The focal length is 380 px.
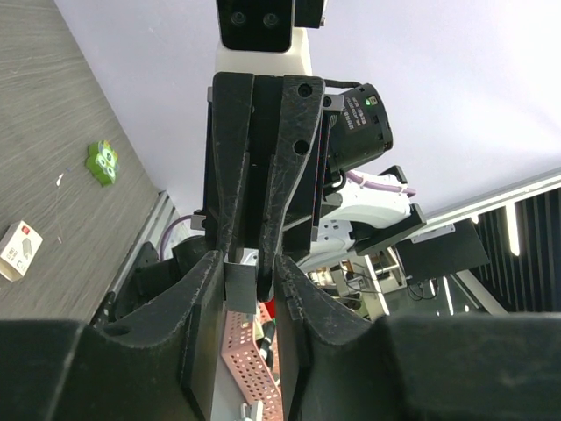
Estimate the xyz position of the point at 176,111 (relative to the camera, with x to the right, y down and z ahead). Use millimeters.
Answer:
(-209, -198, 746)

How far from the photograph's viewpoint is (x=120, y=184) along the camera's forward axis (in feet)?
2.084

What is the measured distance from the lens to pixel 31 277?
1.213ft

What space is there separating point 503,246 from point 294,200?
14.597 ft

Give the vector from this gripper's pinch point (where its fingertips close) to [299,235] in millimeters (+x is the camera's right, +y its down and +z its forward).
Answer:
(24, -4, 70)

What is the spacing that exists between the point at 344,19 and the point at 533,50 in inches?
14.88

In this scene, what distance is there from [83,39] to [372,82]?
552 millimetres

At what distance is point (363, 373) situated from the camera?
0.036 metres

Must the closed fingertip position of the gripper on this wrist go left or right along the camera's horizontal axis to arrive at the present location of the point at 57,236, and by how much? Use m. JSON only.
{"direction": "left", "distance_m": 0.253}

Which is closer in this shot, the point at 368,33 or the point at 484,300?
the point at 368,33

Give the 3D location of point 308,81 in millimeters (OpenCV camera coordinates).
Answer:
(15, -69, 203)

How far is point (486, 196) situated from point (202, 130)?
0.648 m

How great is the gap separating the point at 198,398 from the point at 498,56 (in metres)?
0.884

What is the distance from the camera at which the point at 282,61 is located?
0.225m

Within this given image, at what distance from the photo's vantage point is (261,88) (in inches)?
8.27

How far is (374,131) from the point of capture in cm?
29.1

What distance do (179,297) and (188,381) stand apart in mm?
31

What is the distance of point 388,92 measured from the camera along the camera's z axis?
2.510 ft

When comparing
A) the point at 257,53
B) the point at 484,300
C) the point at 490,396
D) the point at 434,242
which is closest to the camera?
the point at 490,396

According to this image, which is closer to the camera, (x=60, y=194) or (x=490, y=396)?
(x=490, y=396)

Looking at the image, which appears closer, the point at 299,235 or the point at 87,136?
the point at 299,235

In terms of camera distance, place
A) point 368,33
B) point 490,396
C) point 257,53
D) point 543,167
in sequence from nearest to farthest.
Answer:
point 490,396 → point 257,53 → point 368,33 → point 543,167

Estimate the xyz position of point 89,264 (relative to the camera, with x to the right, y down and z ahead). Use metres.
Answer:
(-0.248, 0.070, 0.473)

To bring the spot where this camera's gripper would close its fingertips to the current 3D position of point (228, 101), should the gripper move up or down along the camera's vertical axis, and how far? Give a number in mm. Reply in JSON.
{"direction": "up", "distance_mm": 77}

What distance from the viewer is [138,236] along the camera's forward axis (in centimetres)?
63.7

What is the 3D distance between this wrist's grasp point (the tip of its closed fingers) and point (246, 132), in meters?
0.075

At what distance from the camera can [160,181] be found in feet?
2.638
